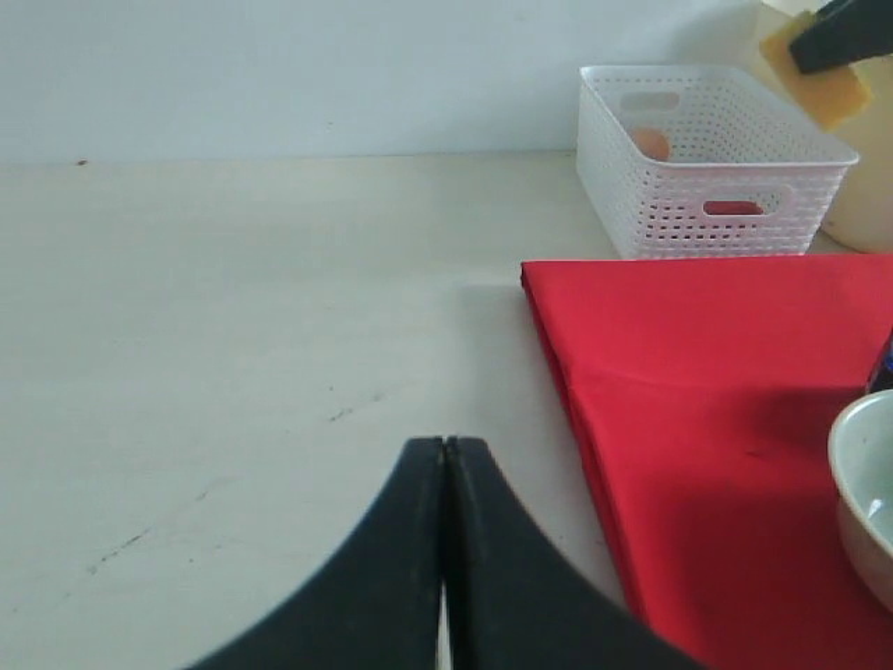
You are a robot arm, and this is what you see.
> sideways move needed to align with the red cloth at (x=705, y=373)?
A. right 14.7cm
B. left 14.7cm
A
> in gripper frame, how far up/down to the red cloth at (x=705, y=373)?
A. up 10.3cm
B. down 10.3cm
B
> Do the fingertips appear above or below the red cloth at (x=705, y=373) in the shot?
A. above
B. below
B
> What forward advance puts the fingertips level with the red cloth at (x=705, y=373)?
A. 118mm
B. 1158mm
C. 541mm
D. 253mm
D
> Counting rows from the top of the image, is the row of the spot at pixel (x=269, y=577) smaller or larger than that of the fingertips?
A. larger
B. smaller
A
